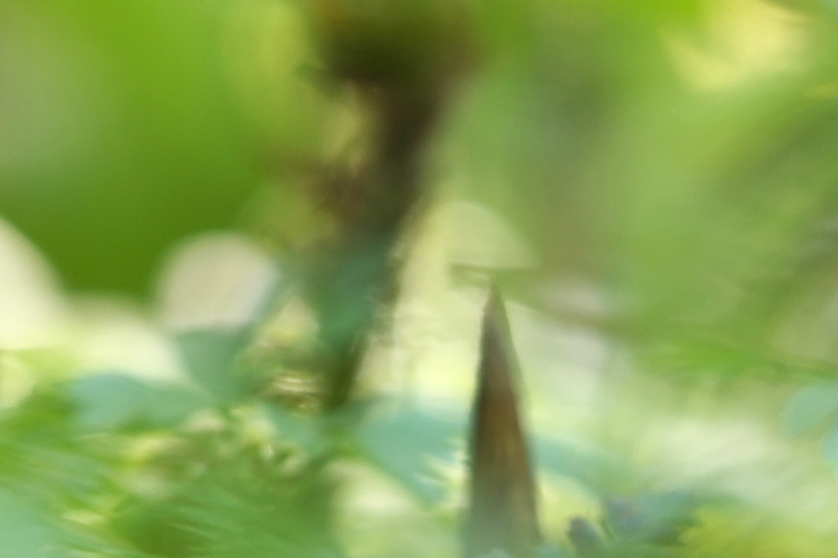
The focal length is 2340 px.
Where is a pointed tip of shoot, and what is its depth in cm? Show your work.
Position in the image: (500, 448)
Edge pixels: (496, 287), (500, 549)
Size in pixels = sqrt((500 - 496)^2 + (549 - 287)^2) = 262 px
Physical size ≈ 4.4 cm
Depth = focal length * physical size / size in pixels = 2340 * 4.4 / 262 = 39.3 cm
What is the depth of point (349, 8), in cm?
57.0
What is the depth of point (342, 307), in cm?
53.6
